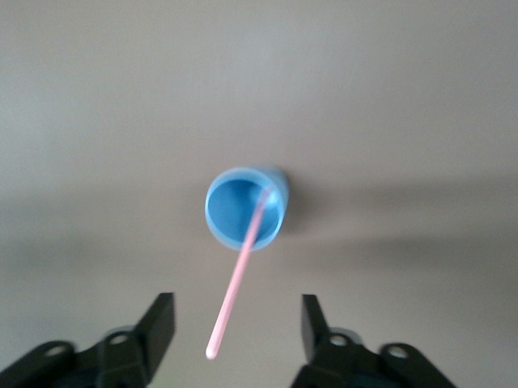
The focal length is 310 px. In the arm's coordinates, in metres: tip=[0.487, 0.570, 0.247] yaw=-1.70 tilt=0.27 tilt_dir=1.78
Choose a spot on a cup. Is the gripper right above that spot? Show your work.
Cup: at (242, 209)
Where the gripper would land: (300, 203)
Error right in the picture ≈ -0.064 m
Error up in the picture ≈ -0.001 m
Picture right, in the arm's axes = (cos(yaw), sin(yaw)) = (cos(-1.70), sin(-1.70)) = (-0.129, -0.992)
Picture up, in the arm's axes = (-sin(yaw), cos(yaw)) = (0.992, -0.129)
Move = error right × picture right + error up × picture up = -0.064 × (-0.129, -0.992) + (-0.001) × (0.992, -0.129) = (0.007, 0.064) m
Target = tip + move = (0.487, 0.570) + (0.007, 0.064) = (0.494, 0.634) m
Distance to move = √(0.007² + 0.064²) = 0.064 m
Lined up (within 0.02 m)? 0.064 ≥ 0.02, so no
